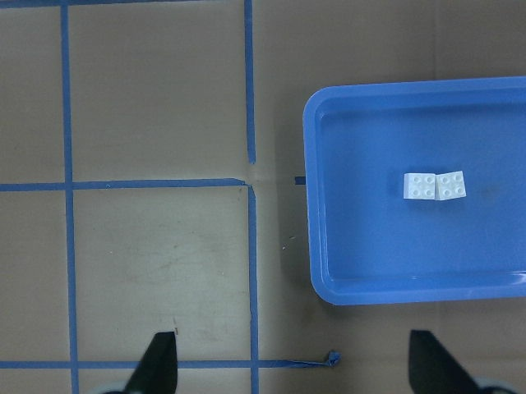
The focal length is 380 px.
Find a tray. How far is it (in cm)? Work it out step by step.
Location: (384, 248)
Opposite edges: (413, 82), (424, 301)
Size in the image = sqrt((424 - 413)**2 + (301 - 82)**2) = 219 px
True size ~ 26.6 cm
Distance from the camera = focal length * true size / size in the image = 380 * 26.6 / 219 = 46.2 cm
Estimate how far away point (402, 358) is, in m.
0.495
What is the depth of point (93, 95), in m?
0.500
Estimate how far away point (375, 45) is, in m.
0.488
